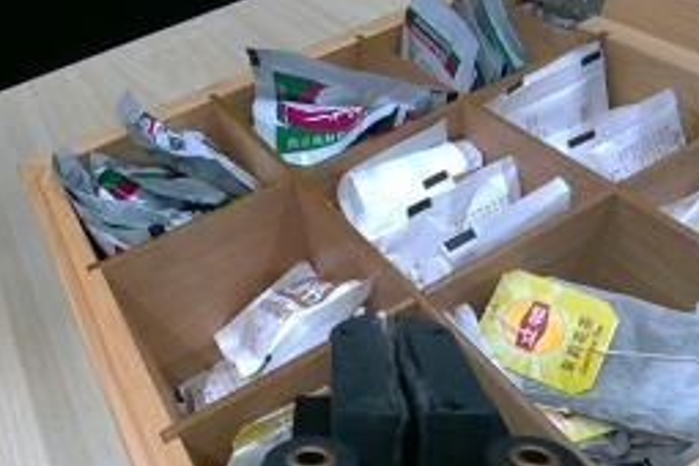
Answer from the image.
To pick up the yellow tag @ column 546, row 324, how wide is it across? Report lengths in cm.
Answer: 3.1
